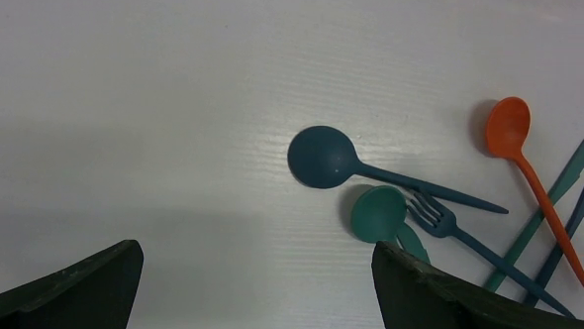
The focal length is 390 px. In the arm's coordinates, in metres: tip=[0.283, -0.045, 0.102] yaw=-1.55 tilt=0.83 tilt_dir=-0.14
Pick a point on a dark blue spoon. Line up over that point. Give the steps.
Dark blue spoon: at (323, 161)
Spot straight below the gripper: (232, 220)
Gap right in the picture: about 0.060 m
Gap up in the picture: about 0.040 m
Picture right, in the arm's axes = (cos(yaw), sin(yaw)) = (cos(-1.55), sin(-1.55)) = (0.021, -1.000)
Picture up, in the arm's axes = (-sin(yaw), cos(yaw)) = (1.000, 0.021)
Move = gap right * picture right + gap up * picture up = 0.060 * (0.021, -1.000) + 0.040 * (1.000, 0.021) = (0.041, -0.059) m
Target = tip + move = (0.283, -0.045) + (0.041, -0.059) = (0.324, -0.104) m
Length of the move = sqrt(0.041^2 + (-0.059)^2) = 0.072 m
Lined up before the move (within 0.02 m)? 0.072 >= 0.02, so no
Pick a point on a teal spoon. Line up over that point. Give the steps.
Teal spoon: at (378, 213)
Spot straight below the gripper: (232, 220)
Gap right in the picture: about 0.099 m
Gap up in the picture: about 0.004 m
Picture right, in the arm's axes = (cos(yaw), sin(yaw)) = (cos(-1.55), sin(-1.55)) = (0.021, -1.000)
Picture up, in the arm's axes = (-sin(yaw), cos(yaw)) = (1.000, 0.021)
Move = gap right * picture right + gap up * picture up = 0.099 * (0.021, -1.000) + 0.004 * (1.000, 0.021) = (0.006, -0.099) m
Target = tip + move = (0.283, -0.045) + (0.006, -0.099) = (0.289, -0.144) m
Length of the move = sqrt(0.006^2 + (-0.099)^2) = 0.099 m
Lined up before the move (within 0.02 m)? 0.099 >= 0.02, so no
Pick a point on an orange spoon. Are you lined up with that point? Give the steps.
Orange spoon: at (510, 117)
Spot straight below the gripper: (232, 220)
Gap right in the picture: about 0.199 m
Gap up in the picture: about 0.072 m
Picture right, in the arm's axes = (cos(yaw), sin(yaw)) = (cos(-1.55), sin(-1.55)) = (0.021, -1.000)
Picture up, in the arm's axes = (-sin(yaw), cos(yaw)) = (1.000, 0.021)
Move = gap right * picture right + gap up * picture up = 0.199 * (0.021, -1.000) + 0.072 * (1.000, 0.021) = (0.076, -0.197) m
Target = tip + move = (0.283, -0.045) + (0.076, -0.197) = (0.359, -0.242) m
Length of the move = sqrt(0.076^2 + (-0.197)^2) = 0.211 m
Lined up (within 0.02 m)? 0.211 >= 0.02, so no
